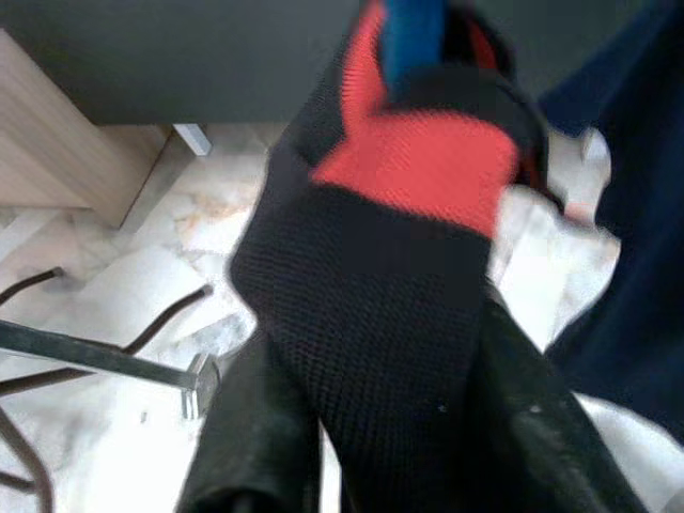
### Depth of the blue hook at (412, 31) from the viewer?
I'd estimate 8.0 cm.

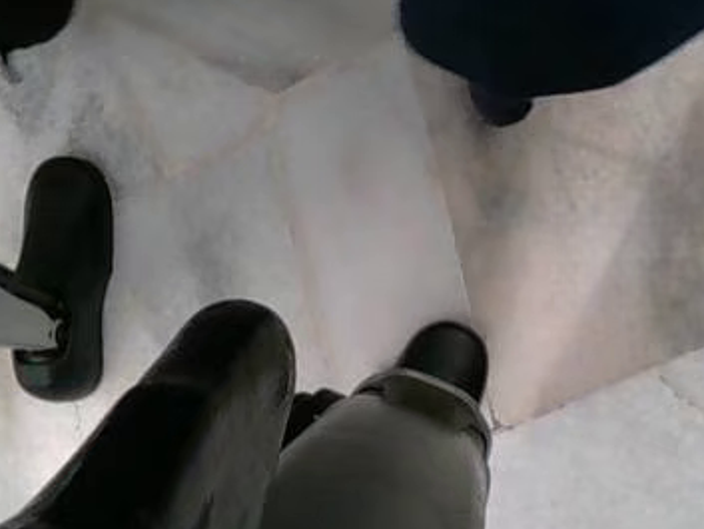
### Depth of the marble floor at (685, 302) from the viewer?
I'd estimate 59.0 cm.

